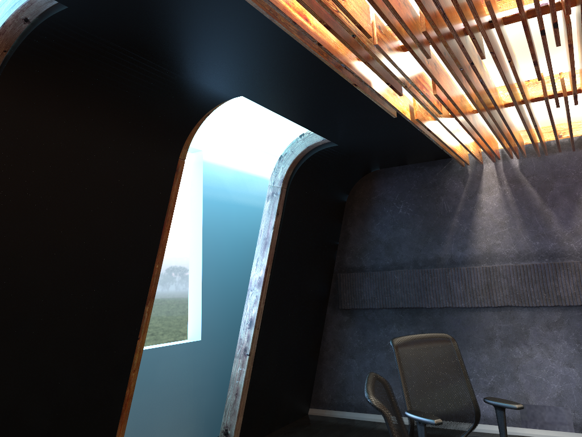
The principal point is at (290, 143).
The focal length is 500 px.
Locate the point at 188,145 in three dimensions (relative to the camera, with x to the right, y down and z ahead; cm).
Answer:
(-86, 2, 417)

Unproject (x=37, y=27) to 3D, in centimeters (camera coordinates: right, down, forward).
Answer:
(-138, -63, 271)

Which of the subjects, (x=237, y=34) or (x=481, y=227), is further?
(x=481, y=227)

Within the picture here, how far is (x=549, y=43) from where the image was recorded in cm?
439

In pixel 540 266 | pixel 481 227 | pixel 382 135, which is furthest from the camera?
pixel 481 227

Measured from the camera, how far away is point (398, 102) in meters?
4.03

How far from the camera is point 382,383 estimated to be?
209cm

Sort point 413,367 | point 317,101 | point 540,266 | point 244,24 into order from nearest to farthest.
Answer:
point 244,24 < point 413,367 < point 317,101 < point 540,266

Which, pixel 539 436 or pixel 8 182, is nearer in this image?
pixel 8 182

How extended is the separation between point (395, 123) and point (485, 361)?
2.99 meters

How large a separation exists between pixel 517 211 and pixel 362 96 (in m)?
2.91

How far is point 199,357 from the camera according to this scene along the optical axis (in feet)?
18.4

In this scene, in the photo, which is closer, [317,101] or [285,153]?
[317,101]

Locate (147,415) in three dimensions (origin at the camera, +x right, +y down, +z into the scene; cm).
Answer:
(-139, 264, 484)

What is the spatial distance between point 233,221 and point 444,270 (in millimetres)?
2713

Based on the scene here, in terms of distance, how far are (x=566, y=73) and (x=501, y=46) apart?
0.57 meters

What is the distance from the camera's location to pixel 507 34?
315 cm

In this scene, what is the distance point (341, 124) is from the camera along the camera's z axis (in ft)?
15.3

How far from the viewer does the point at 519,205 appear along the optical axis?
5736 mm

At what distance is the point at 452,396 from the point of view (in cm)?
341

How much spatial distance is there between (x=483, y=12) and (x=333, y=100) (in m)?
1.47

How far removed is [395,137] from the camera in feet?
17.0

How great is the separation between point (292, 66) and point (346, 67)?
0.41 m
